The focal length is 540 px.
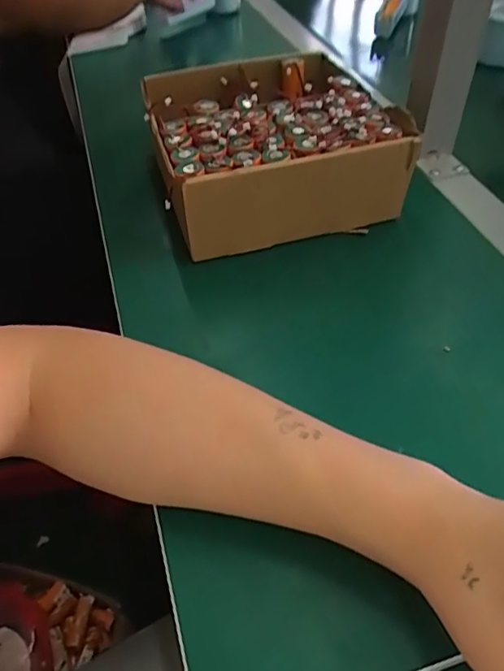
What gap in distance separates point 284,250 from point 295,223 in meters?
0.024

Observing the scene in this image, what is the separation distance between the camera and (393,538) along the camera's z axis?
23.8 cm

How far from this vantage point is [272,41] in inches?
32.63

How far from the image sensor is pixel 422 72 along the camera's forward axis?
1.475 feet

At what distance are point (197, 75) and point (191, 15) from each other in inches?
11.46

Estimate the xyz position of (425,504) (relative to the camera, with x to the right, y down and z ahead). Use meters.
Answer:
(0.075, 0.074, 0.235)

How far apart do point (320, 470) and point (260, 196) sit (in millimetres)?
215

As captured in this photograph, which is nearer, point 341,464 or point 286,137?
point 341,464

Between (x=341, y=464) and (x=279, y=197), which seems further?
(x=279, y=197)

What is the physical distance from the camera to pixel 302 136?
40.2 centimetres

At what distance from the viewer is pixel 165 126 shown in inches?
16.10

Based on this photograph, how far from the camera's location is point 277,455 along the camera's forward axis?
258 mm

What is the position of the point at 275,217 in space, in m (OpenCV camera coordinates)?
(0.018, -0.090, 0.412)

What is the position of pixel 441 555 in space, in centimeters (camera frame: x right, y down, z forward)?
(7.7, 9.0, 22.1)

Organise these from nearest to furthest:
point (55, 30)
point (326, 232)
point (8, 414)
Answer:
point (8, 414), point (326, 232), point (55, 30)

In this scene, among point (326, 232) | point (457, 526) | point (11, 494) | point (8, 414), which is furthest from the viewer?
point (11, 494)

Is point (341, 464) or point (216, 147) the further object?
point (216, 147)

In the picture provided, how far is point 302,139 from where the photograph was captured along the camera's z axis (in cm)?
40.0

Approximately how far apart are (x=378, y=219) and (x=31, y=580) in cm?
74.1

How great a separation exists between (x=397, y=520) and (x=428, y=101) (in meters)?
0.368

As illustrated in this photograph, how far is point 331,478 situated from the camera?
25.2 cm

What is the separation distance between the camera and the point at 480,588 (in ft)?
0.671

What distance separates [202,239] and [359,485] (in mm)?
227
